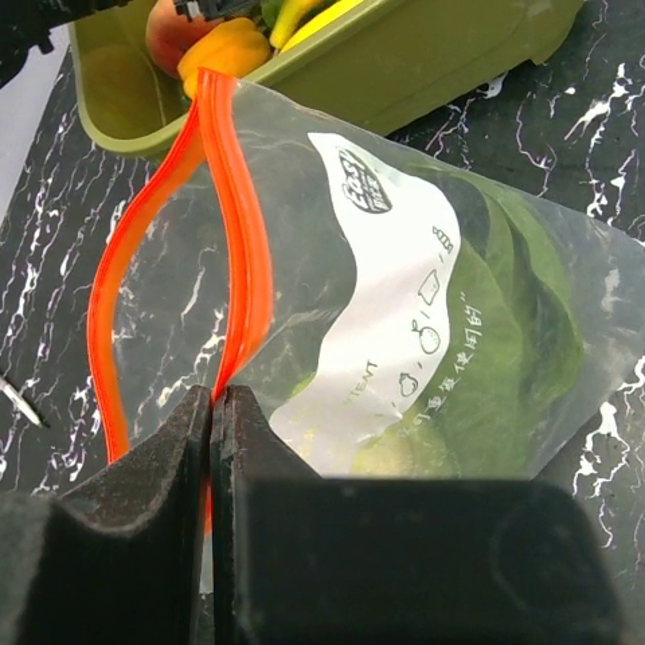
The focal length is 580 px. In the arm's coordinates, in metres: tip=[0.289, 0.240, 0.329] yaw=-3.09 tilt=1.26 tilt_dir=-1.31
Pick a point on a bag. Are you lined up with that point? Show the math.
Bag: at (425, 309)
Going straight down, the gripper lands at: (471, 472)
Offset right in the picture ≈ 0.041 m (measured parallel to the ground, though from here the point appears left of the landing spot)
Offset up in the picture ≈ 0.033 m
Picture right, in the arm's axes = (cos(yaw), sin(yaw)) = (cos(-3.09), sin(-3.09)) = (-0.999, -0.052)
Picture up, in the arm's axes = (-sin(yaw), cos(yaw)) = (0.052, -0.999)
Move = offset right × picture right + offset up × picture up = 0.041 × (-0.999, -0.052) + 0.033 × (0.052, -0.999) = (-0.039, -0.035) m
Target = tip + move = (0.289, 0.240) + (-0.039, -0.035) = (0.250, 0.205) m
Length of the move = √((-0.039)² + (-0.035)²) = 0.052 m
Lined up (within 0.02 m)? 0.052 ≥ 0.02, so no
